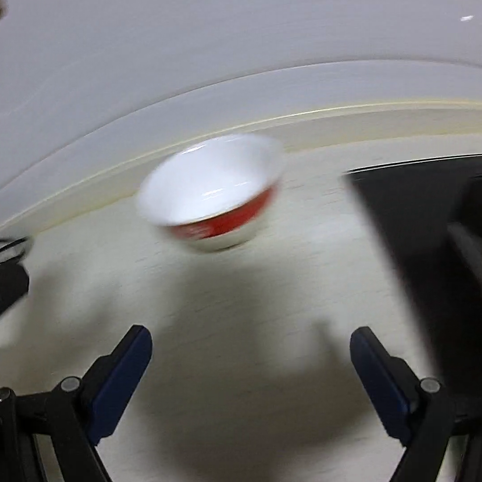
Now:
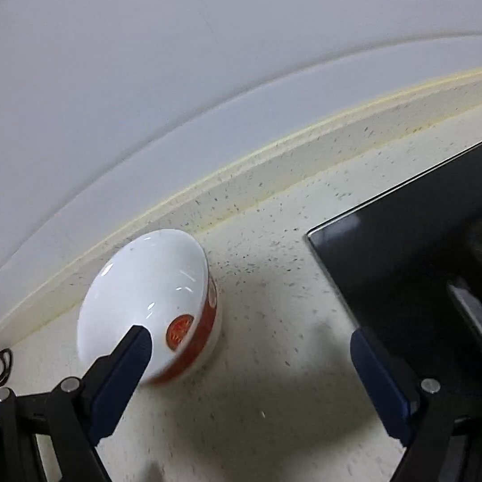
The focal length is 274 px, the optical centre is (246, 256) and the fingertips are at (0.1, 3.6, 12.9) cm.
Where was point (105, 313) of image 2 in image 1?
[163, 196]
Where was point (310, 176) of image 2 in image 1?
[355, 141]
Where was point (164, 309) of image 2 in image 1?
[218, 195]
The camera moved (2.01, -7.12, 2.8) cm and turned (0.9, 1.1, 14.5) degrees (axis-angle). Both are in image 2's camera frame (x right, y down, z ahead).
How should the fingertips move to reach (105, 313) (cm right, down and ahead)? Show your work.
Same point in image 1: (163, 196)
Lens distortion: too large to triangulate
Estimated depth ≈ 16.1 cm
Right of the camera ≈ -9.3 cm
Down from the camera ≈ 3.8 cm
Offset = (right, down, depth) − fingertips = (-9.3, 3.8, 16.1) − (0.1, 3.6, 12.9) = (-9.4, 0.2, 3.2) cm
Between the fingers? no
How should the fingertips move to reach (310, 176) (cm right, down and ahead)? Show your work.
Same point in image 1: (355, 141)
Lens distortion: too large to triangulate
Estimated depth ≈ 21.8 cm
Right of the camera ≈ 5.3 cm
Down from the camera ≈ -6.7 cm
Offset = (right, down, depth) − fingertips = (5.3, -6.7, 21.8) − (0.1, 3.6, 12.9) = (5.2, -10.3, 8.9) cm
Between the fingers? no
